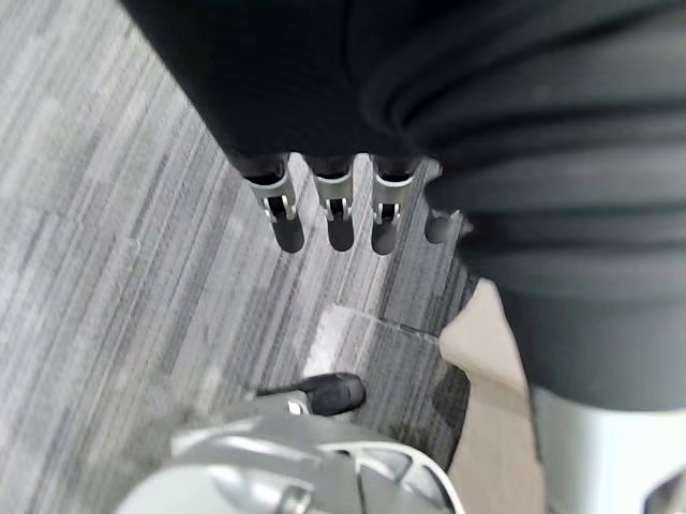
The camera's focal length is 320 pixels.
the grey striped carpet at pixel x=118, y=277 z-depth:
50.6 cm
point x=91, y=46 depth value:
51.8 cm
farther from camera (point x=588, y=406 vs point x=283, y=280):
Point x=283, y=280
point x=269, y=349 depth (from camera):
53.8 cm
depth reading for point x=139, y=63:
52.9 cm
